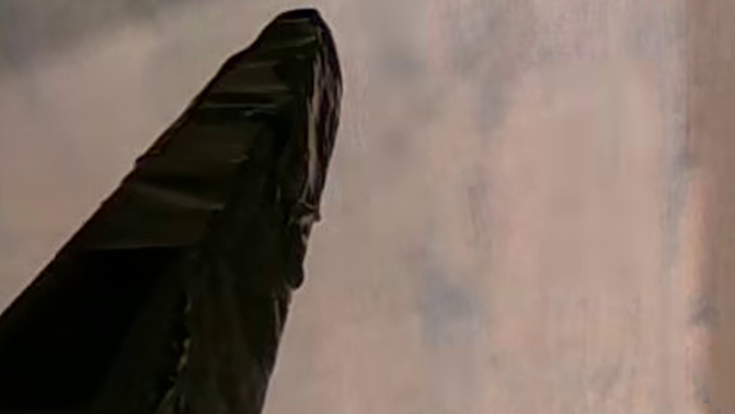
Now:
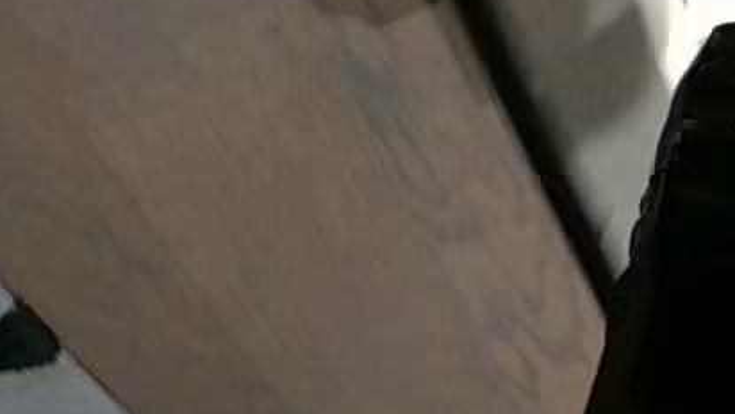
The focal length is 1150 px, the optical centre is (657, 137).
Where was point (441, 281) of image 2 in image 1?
out of view
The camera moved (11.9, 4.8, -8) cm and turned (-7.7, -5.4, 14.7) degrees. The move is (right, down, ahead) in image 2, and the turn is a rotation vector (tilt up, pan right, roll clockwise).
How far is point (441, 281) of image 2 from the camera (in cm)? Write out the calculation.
In image 1: out of view, so can't triangulate
Estimated depth: about 70.2 cm
